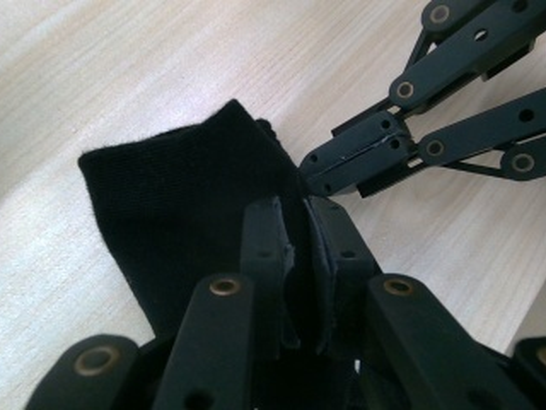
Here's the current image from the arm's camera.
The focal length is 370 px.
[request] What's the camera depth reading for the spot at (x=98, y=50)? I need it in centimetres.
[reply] 14.1 centimeters
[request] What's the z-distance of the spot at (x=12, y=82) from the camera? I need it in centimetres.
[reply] 13.1 centimeters
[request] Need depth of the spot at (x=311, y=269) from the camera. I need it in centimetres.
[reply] 9.1 centimeters
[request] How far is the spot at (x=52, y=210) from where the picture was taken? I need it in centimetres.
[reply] 12.7 centimeters
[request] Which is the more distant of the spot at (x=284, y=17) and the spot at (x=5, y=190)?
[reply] The spot at (x=284, y=17)
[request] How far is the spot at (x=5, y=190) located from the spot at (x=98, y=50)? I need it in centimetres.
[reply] 6.3 centimeters
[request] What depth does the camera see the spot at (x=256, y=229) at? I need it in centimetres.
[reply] 8.4 centimeters
